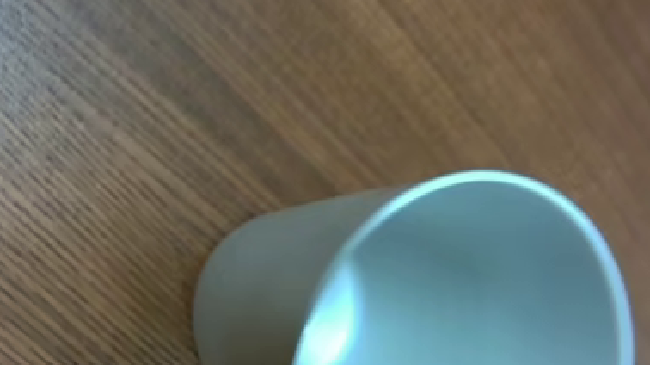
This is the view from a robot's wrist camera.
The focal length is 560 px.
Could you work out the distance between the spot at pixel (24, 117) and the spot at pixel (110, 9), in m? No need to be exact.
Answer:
~0.04 m
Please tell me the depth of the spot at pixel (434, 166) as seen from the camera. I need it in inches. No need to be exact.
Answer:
~8 in
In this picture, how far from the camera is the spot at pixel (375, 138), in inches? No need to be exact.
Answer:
~7 in
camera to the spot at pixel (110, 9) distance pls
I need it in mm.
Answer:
~147 mm
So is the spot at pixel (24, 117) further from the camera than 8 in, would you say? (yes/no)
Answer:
No
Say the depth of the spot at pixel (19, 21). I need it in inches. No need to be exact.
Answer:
~5 in
